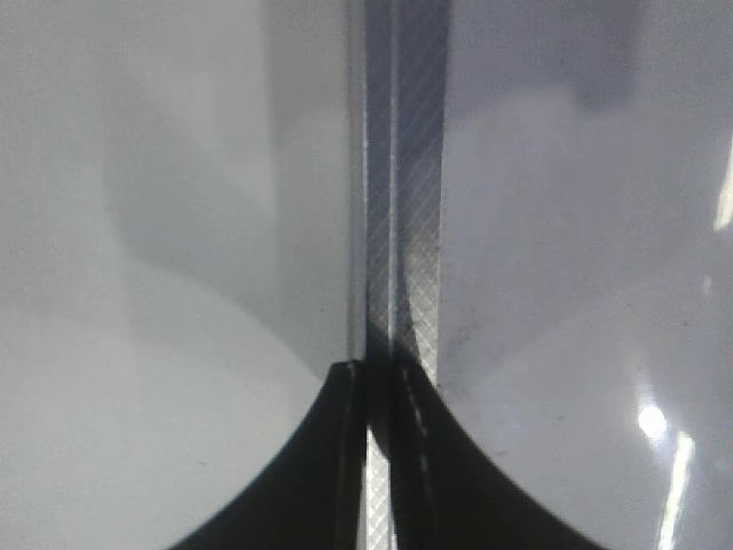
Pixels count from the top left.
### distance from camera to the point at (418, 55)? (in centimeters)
About 10.7 cm.

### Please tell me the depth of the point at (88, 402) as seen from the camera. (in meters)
About 0.128 m.

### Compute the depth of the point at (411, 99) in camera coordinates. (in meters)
About 0.110 m.

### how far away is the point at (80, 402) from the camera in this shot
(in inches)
About 5.0 in.

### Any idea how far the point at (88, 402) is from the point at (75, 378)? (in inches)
About 0.3 in.

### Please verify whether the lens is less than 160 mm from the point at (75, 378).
Yes.

